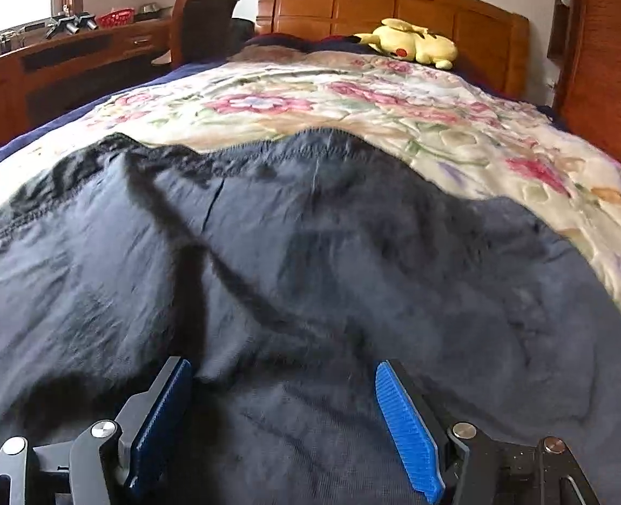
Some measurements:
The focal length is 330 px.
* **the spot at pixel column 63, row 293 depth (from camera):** 14.5 centimeters.
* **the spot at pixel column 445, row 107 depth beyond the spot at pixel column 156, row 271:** 66.8 centimeters.
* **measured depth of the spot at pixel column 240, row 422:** 11.6 centimeters.
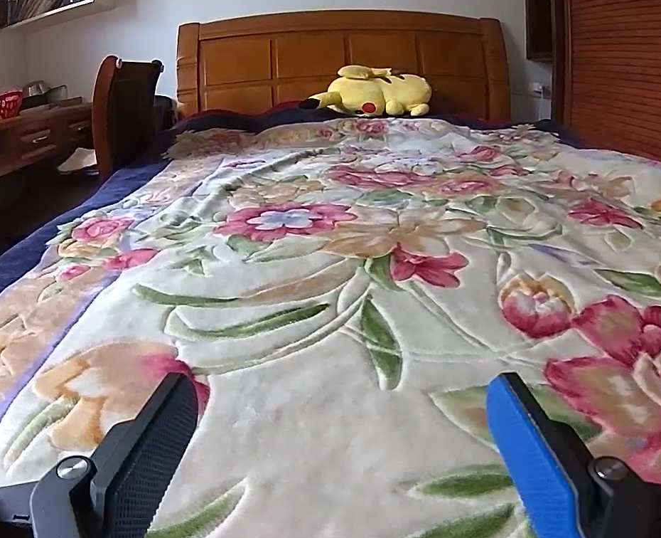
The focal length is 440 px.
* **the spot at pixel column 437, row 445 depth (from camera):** 24.3 centimeters.
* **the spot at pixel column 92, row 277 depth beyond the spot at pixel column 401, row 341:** 13.1 centimeters.
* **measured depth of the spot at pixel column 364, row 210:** 67.8 centimeters.
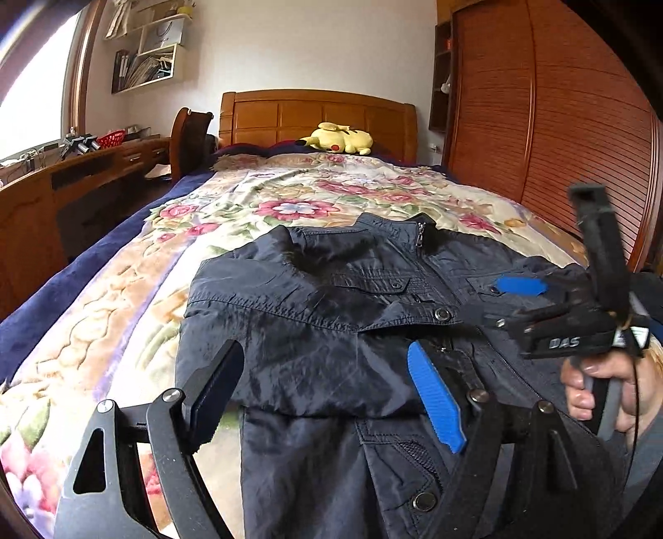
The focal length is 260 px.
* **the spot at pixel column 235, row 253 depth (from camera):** 31.5 centimeters.
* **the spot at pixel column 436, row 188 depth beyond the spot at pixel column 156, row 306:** 75.1 centimeters.
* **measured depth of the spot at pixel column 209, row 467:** 12.3 centimeters.
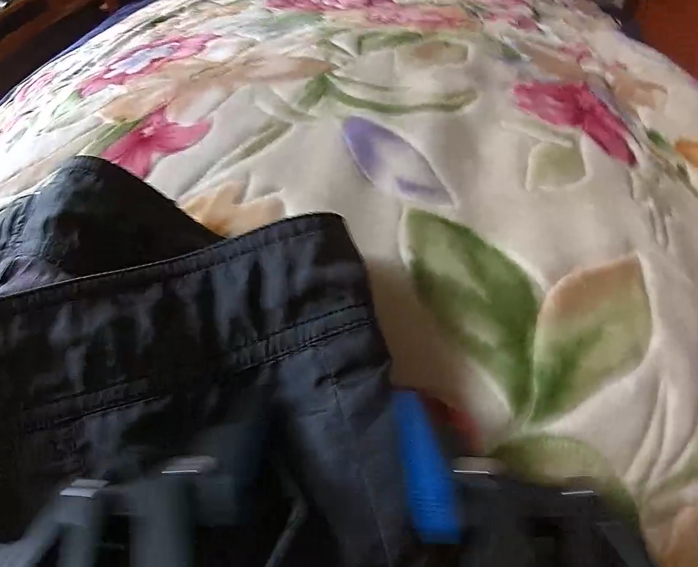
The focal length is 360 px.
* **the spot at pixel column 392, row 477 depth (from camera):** 9.6 centimeters.
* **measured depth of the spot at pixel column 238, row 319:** 13.4 centimeters.
